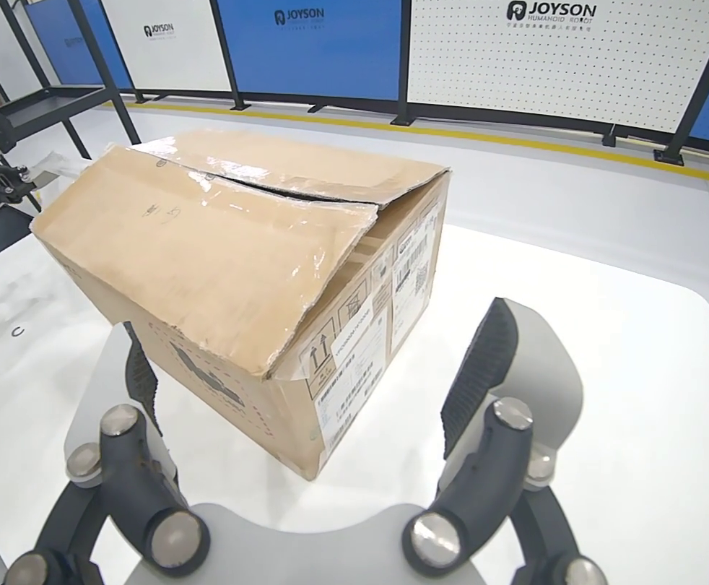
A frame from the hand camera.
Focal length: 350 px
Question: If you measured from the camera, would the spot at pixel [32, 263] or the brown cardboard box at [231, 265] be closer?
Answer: The brown cardboard box at [231, 265] is closest.

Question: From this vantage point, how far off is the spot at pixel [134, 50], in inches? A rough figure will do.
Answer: Approximately 114in.

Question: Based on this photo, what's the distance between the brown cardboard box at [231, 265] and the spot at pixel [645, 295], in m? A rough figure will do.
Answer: Just about 0.45m.

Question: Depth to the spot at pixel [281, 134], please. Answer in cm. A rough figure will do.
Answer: It's about 236cm away.

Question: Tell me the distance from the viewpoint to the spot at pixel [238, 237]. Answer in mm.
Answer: 222mm from the camera.

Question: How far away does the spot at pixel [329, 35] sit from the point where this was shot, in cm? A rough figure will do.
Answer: Estimated at 226cm.

